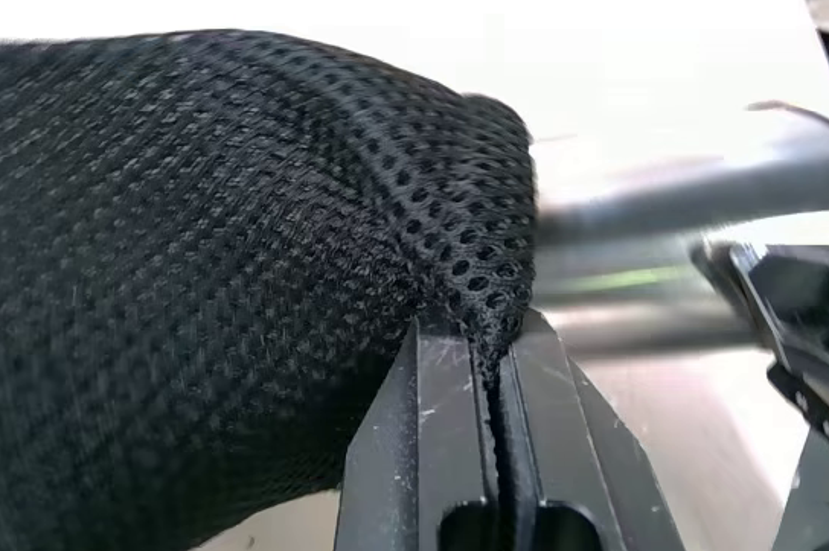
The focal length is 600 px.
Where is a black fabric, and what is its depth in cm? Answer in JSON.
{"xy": [188, 235], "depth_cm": 8.5}
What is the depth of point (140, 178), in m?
0.09
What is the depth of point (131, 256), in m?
0.08
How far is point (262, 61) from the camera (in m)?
0.09
